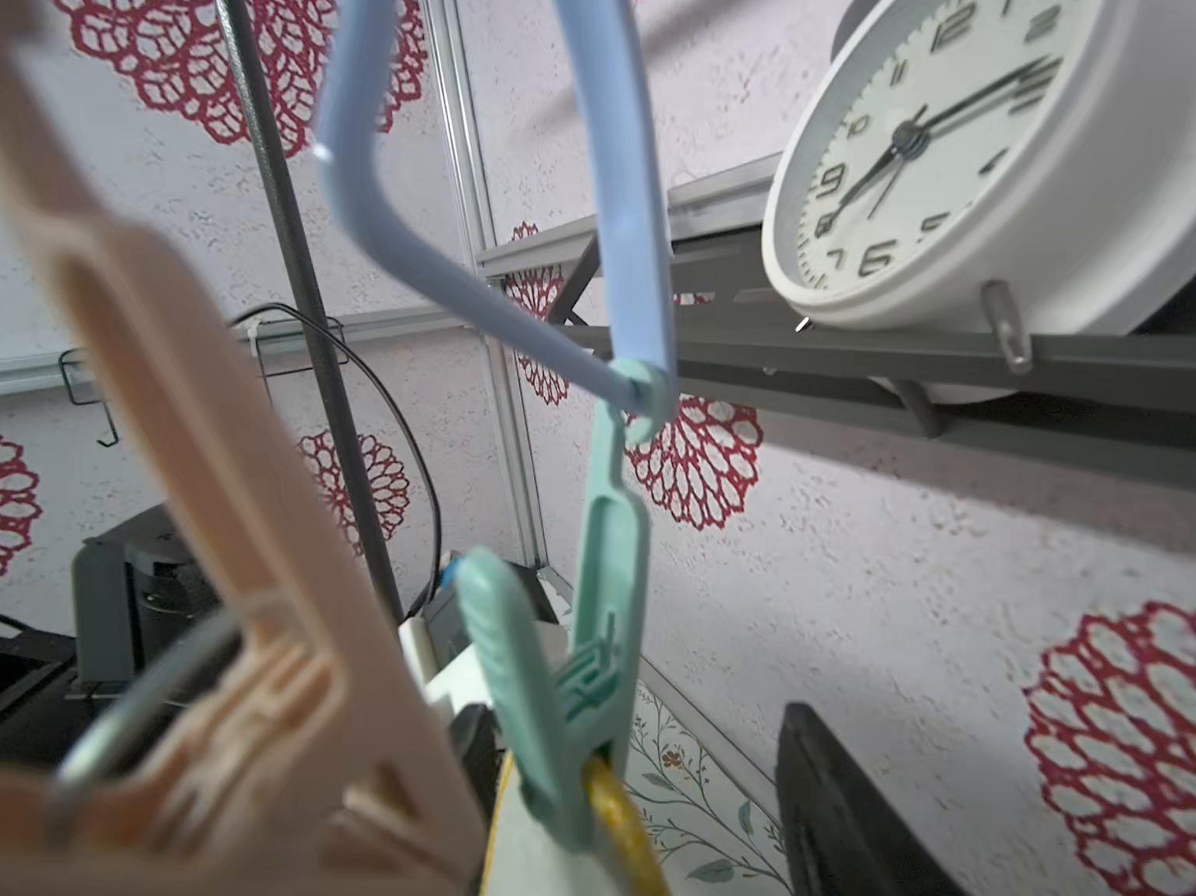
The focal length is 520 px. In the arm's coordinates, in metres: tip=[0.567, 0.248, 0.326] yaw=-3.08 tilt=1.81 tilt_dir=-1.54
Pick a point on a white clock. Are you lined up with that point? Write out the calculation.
White clock: pixel (1010, 156)
Spot straight below the gripper: (638, 735)
Error right in the image ≈ 0.082 m
Error up in the image ≈ 0.031 m
Image right, in the arm's axes = (cos(yaw), sin(yaw)) = (cos(-3.08), sin(-3.08)) = (-0.998, -0.062)
Image up, in the arm's axes = (-sin(yaw), cos(yaw)) = (0.062, -0.998)
Move = error right × image right + error up × image up = 0.082 × (-0.998, -0.062) + 0.031 × (0.062, -0.998) = (-0.080, -0.036) m
Goal = tip + move = (0.567, 0.248) + (-0.080, -0.036) = (0.487, 0.212) m
Length of the move = √((-0.080)² + (-0.036)²) = 0.088 m
Lined up (within 0.02 m)? 0.088 ≥ 0.02, so no
